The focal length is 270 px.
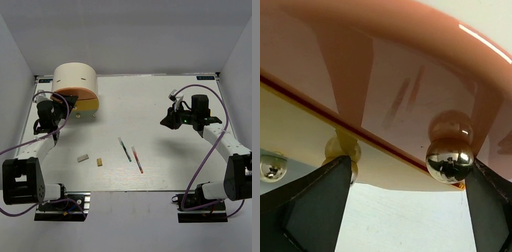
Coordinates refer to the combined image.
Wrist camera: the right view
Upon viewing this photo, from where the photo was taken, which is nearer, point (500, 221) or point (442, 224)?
point (500, 221)

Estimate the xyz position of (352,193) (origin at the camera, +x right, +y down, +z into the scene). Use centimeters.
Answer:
(-4.5, 9.1, 35.9)

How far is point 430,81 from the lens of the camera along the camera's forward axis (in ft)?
0.28

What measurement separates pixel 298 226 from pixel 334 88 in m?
0.05

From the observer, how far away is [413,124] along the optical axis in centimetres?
11.6

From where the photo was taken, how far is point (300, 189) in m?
0.10

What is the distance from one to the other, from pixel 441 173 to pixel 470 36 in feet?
0.22

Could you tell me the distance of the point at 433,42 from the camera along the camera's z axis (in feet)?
0.24

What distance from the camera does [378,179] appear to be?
203 millimetres

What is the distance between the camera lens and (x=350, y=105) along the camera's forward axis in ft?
0.36

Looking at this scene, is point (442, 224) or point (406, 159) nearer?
point (406, 159)

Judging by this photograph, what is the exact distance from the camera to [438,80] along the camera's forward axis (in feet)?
0.28

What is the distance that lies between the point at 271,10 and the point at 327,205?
77 mm

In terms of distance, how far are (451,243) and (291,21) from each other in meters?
0.61

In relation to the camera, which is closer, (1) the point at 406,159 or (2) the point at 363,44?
(2) the point at 363,44

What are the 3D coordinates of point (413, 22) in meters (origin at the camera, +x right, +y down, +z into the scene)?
(0.007, -0.028, 0.071)

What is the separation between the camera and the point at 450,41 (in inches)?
2.90
